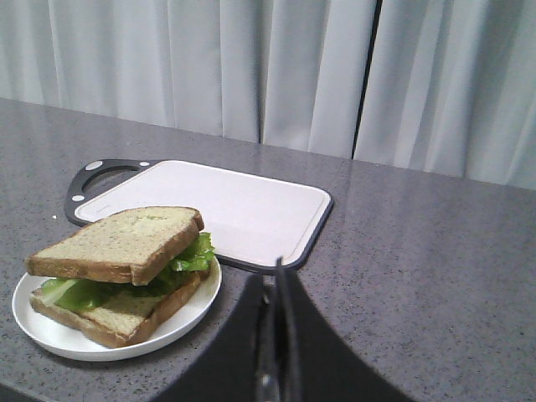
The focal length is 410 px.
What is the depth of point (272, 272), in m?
0.449
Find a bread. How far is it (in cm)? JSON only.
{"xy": [112, 250], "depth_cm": 35.2}
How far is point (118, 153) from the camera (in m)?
0.763
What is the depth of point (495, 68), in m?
0.689
